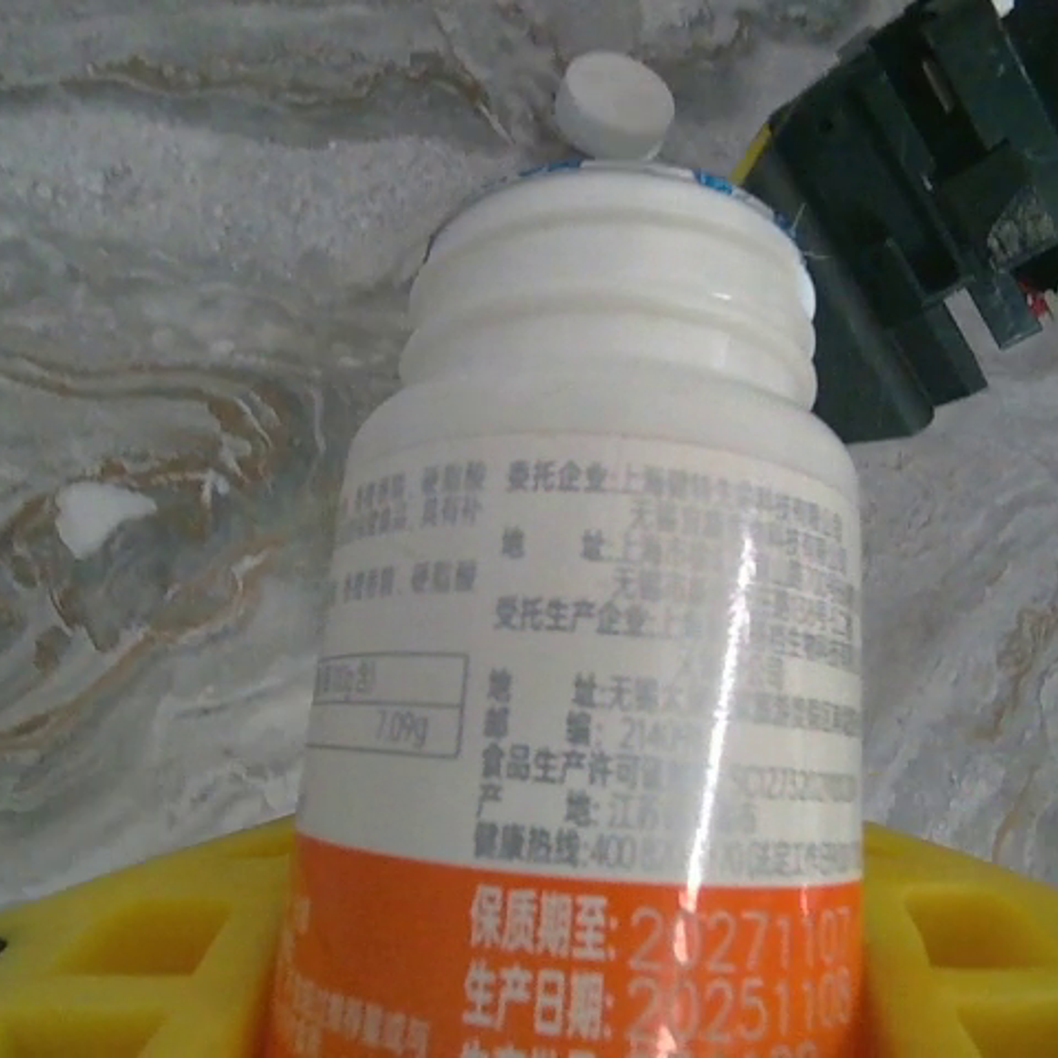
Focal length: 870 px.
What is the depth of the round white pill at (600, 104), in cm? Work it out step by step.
Physical span ≈ 4.2 cm
Endpoints: (557, 90), (670, 127)
Span in the image = √((670 − 557)² + (127 − 90)²) = 119 px
Depth = focal length × physical span ÷ span in the image = 870 × 4.2 ÷ 119 = 30.7 cm
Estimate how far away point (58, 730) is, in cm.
18.4
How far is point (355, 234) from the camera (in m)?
0.264
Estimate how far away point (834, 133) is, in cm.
14.7
